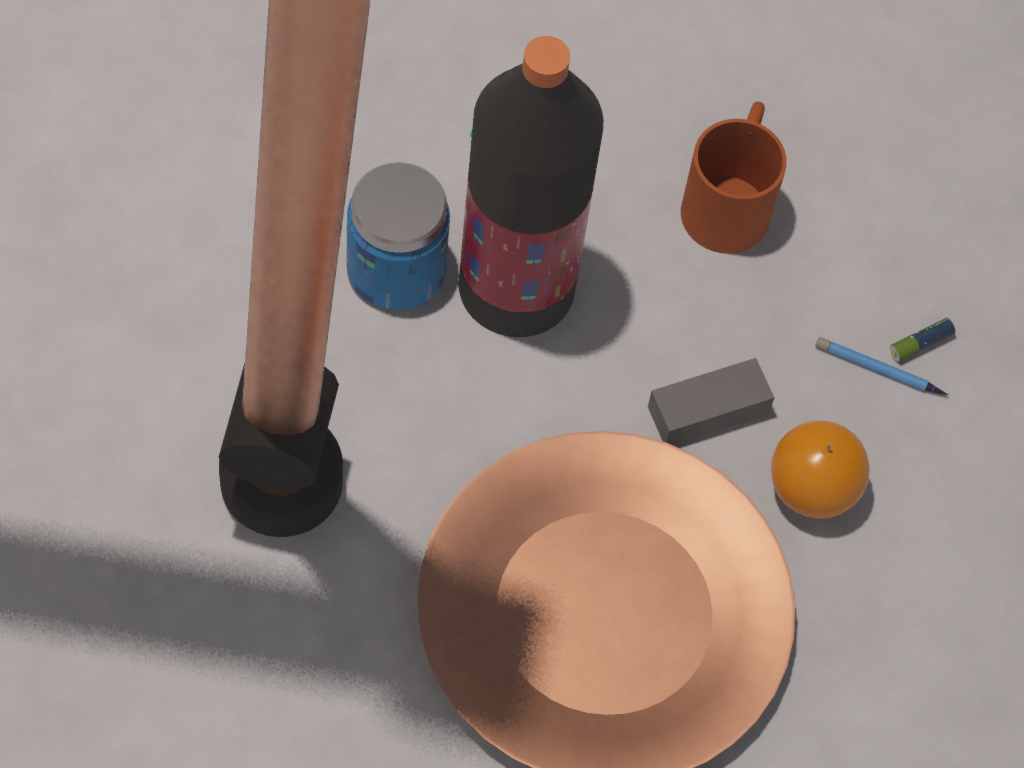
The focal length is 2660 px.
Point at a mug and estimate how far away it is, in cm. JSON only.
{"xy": [733, 184], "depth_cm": 203.8}
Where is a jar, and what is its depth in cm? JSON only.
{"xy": [397, 236], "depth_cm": 189.0}
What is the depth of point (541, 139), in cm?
174.8
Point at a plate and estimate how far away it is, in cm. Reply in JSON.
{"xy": [606, 605], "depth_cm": 187.7}
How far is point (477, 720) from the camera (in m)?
1.816
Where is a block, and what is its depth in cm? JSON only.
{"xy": [710, 402], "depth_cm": 192.7}
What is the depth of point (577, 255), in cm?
190.6
